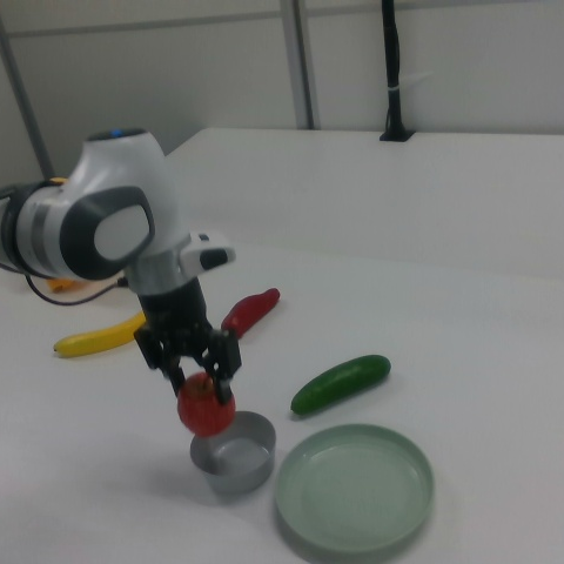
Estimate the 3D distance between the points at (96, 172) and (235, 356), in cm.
28.3
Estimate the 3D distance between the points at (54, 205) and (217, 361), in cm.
29.4
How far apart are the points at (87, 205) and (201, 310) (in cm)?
21.0
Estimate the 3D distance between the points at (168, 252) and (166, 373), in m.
0.197
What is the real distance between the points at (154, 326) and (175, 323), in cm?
2.8
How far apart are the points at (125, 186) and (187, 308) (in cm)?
17.0
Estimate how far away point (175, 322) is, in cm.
82.7
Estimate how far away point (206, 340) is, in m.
0.850
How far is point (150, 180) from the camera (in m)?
0.754
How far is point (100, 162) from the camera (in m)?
0.726
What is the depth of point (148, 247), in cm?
77.7
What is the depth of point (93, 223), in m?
0.690
